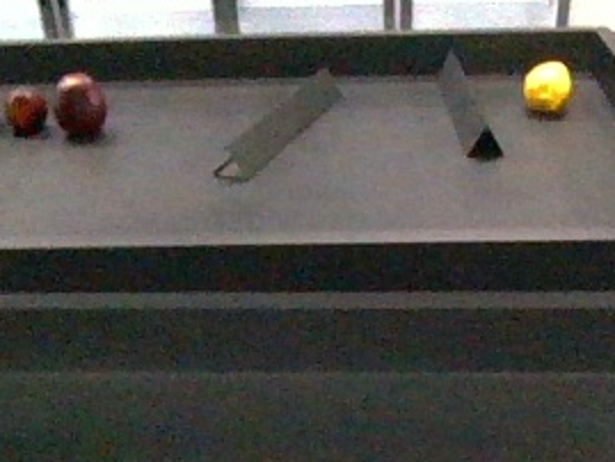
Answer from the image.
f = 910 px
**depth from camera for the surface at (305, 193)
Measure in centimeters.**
117.8 cm

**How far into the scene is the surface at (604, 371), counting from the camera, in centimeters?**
81.8 cm

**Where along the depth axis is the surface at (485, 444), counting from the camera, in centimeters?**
73.4 cm

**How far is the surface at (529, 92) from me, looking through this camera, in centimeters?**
141.2 cm

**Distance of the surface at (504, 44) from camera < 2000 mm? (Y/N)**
Y

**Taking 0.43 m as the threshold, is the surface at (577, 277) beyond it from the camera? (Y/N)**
Y

